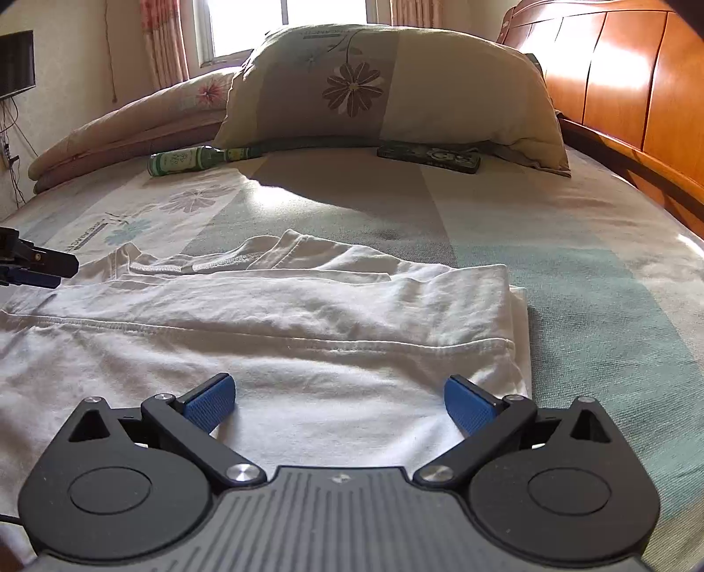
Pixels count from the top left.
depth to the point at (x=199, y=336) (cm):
17.9
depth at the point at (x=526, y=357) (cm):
15.4
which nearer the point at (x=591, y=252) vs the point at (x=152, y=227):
point at (x=591, y=252)
